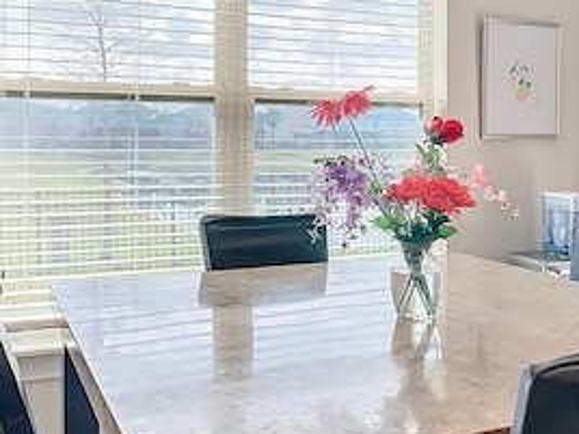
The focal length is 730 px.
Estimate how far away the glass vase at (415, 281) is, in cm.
164.5
